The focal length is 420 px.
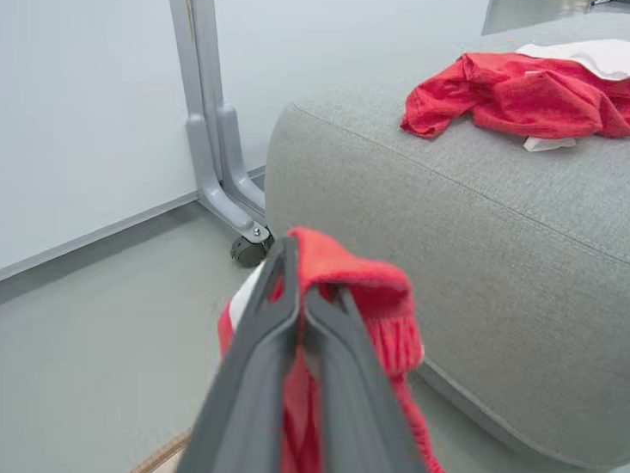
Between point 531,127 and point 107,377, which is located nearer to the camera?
point 531,127

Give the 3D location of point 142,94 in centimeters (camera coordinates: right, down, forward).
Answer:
(-29.9, -24.8, 71.6)

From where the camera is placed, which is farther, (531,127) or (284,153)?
(284,153)

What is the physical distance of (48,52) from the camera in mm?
594

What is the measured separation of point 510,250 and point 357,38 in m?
0.767

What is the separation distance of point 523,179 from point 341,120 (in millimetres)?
234

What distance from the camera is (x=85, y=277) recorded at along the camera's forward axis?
0.780m

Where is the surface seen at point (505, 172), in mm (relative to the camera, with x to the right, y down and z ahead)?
(190, -64, 429)

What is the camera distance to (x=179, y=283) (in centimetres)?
78.0

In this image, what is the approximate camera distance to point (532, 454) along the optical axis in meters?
0.539

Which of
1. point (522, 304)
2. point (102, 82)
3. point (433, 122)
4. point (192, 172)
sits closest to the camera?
point (522, 304)

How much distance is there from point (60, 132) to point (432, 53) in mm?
615

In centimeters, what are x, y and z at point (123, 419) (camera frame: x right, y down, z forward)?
(-27.1, 25.9, 55.7)

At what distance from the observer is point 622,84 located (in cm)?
44.8

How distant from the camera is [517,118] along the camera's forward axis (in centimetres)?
44.5

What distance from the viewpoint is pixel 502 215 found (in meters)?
0.410

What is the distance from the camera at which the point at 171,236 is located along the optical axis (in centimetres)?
89.7

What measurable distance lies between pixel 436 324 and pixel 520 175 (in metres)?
0.182

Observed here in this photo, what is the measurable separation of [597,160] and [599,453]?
0.960 ft

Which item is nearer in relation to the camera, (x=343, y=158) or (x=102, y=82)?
(x=343, y=158)

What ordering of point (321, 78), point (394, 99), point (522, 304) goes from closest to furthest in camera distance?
point (522, 304), point (394, 99), point (321, 78)

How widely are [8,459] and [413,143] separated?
0.654m

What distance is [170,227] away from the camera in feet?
3.028
